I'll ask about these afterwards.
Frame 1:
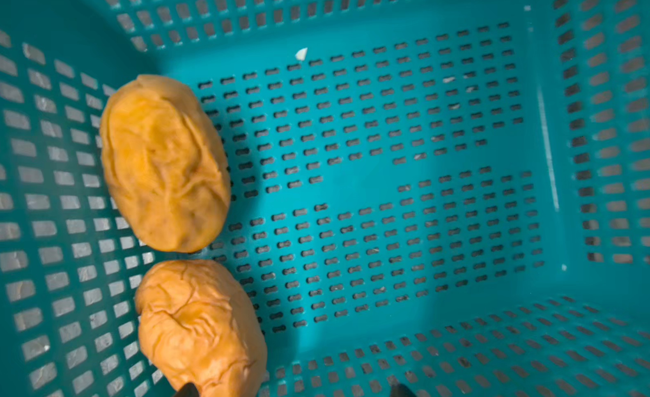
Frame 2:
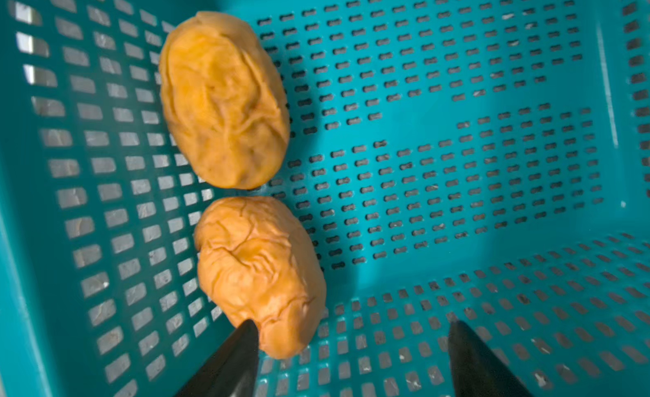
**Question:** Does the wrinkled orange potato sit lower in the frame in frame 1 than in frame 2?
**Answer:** Yes

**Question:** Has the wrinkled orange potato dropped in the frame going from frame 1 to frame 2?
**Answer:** No

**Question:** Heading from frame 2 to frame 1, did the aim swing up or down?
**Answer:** Up

